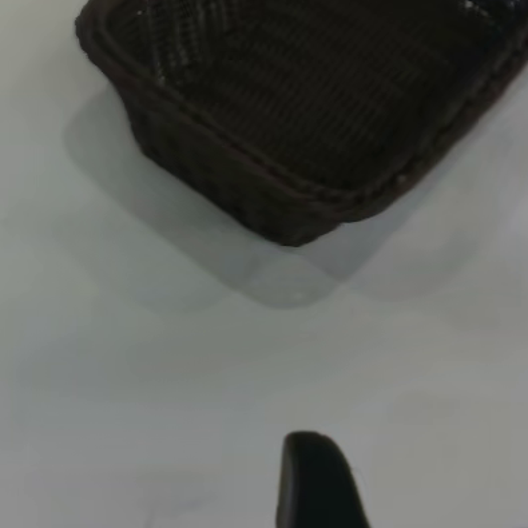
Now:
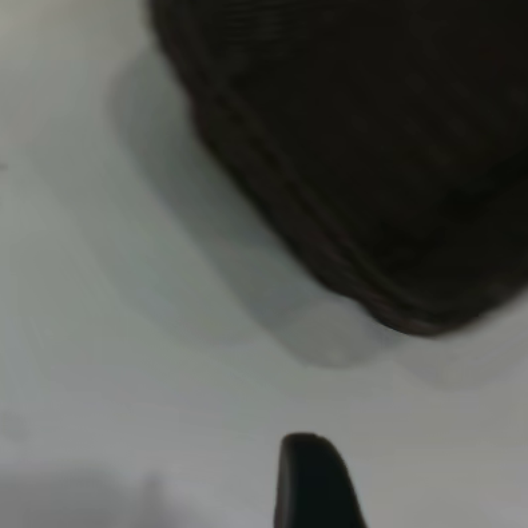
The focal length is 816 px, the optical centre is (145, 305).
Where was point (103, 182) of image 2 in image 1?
[70, 199]
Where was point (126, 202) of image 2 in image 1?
[92, 211]
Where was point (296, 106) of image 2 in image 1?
[216, 112]
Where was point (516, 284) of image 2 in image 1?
[414, 162]
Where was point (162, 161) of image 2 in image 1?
[116, 174]
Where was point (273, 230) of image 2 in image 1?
[221, 209]
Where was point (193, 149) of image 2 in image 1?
[139, 161]
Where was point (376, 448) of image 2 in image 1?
[352, 362]
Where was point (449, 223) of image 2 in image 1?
[366, 174]
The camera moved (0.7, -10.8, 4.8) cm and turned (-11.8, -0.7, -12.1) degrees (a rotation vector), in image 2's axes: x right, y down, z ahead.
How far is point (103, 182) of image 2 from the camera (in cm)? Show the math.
In image 1: (70, 199)
Lens distortion: small
Without the rotation = (70, 199) rotated by (11.8, 0.7, 12.1) degrees = (120, 9)
Shift in y = 9 - 182 = -173 px
Pixels from centre = 9 - 305 = -296 px
Depth = (focal length × move down - pixels from centre × move ahead) / shift = (816 × (-10.8) - (-296) × 4.8) / (-173) = (-8812.8 - (-1420.8)) / (-173) = -7392 / (-173) = 42.7 cm
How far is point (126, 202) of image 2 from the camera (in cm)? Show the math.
In image 1: (92, 211)
Lens distortion: small
Without the rotation = (92, 211) rotated by (11.8, 0.7, 12.1) degrees = (140, 27)
Shift in y = 27 - 202 = -175 px
Pixels from centre = 27 - 305 = -278 px
Depth = (focal length × move down - pixels from centre × move ahead) / shift = (816 × (-10.8) - (-278) × 4.8) / (-175) = (-8812.8 - (-1334.4)) / (-175) = -7478.4 / (-175) = 42.7 cm
